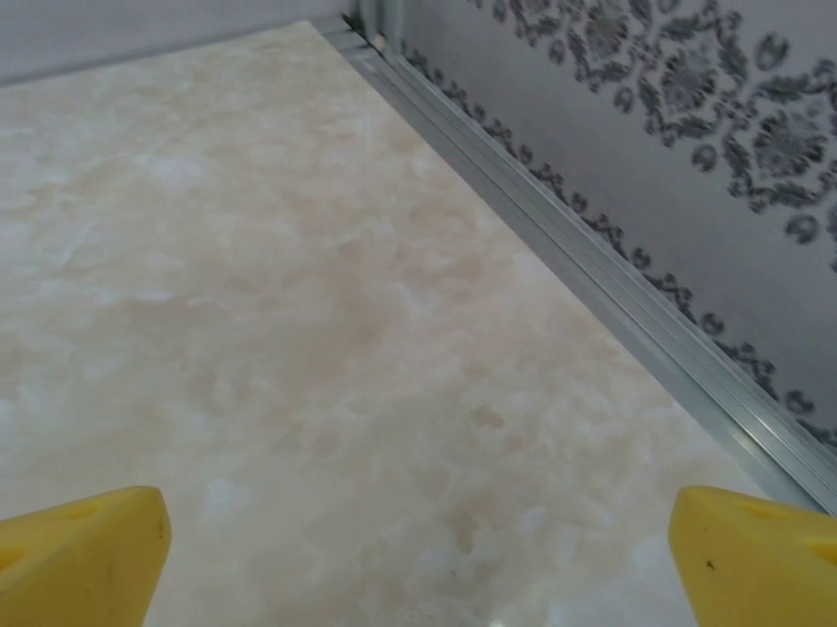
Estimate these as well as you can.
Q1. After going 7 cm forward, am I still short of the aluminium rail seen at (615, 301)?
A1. yep

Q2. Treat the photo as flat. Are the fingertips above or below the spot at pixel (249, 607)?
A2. above

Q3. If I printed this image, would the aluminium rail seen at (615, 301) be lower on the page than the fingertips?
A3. nope

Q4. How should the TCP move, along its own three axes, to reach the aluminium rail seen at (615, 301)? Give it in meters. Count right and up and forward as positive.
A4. +0.102, -0.035, +0.176

